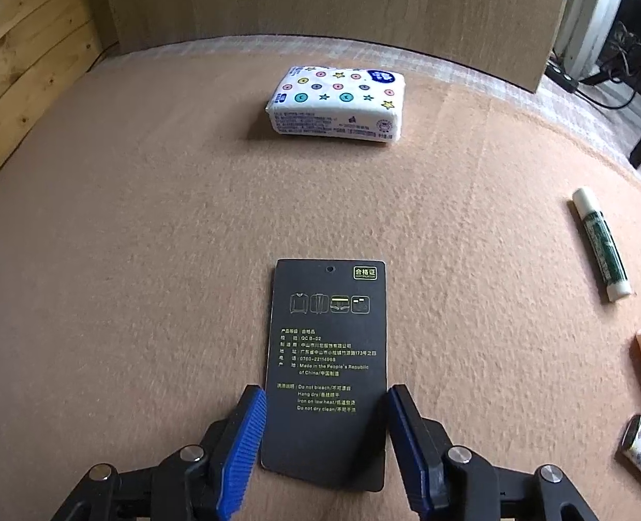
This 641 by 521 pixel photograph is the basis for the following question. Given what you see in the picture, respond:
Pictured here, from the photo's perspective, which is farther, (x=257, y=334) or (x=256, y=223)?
(x=256, y=223)

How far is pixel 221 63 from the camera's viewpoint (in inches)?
10.58

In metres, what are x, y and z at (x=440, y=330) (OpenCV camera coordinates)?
(0.054, 0.030, 0.133)

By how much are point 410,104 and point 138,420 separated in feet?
0.849

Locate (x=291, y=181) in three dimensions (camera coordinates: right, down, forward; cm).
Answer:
(-1.7, -4.6, 17.9)

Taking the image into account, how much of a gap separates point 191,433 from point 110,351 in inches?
2.67

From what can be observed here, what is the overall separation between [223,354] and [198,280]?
4.2cm

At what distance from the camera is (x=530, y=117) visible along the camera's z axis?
20.0 centimetres

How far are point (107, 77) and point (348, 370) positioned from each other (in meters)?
0.490

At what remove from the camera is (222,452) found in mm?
72

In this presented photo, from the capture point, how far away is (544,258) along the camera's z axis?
14.4cm

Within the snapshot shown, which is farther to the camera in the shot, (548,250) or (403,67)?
(403,67)

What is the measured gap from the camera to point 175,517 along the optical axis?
0.152 feet

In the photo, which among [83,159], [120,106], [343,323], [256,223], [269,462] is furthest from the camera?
[120,106]

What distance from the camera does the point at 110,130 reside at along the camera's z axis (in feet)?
0.805

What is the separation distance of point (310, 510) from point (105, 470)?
86 mm

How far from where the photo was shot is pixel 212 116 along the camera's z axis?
222 millimetres

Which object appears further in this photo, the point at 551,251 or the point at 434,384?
the point at 551,251

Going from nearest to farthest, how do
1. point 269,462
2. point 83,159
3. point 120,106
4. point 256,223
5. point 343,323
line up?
point 269,462, point 343,323, point 256,223, point 83,159, point 120,106

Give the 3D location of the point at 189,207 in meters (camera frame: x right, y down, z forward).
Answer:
(-0.078, -0.034, 0.179)

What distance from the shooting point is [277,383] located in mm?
125

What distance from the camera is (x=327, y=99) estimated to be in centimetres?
17.4

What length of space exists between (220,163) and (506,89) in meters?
0.248
